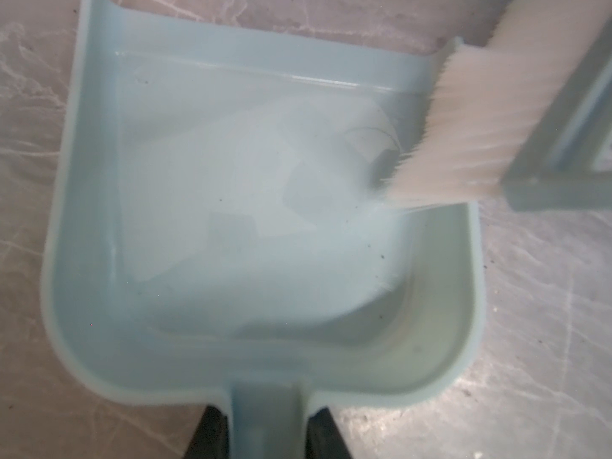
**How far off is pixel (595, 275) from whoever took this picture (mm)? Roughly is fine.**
122

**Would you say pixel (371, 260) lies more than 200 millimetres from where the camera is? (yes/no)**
No.

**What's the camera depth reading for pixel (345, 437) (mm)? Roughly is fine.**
102

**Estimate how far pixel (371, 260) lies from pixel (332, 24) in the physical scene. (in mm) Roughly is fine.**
88

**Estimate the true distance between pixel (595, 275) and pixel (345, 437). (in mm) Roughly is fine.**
107

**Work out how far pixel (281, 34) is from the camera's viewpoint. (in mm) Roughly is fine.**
111

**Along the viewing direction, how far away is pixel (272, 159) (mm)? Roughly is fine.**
103

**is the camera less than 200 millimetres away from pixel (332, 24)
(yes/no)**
Yes.

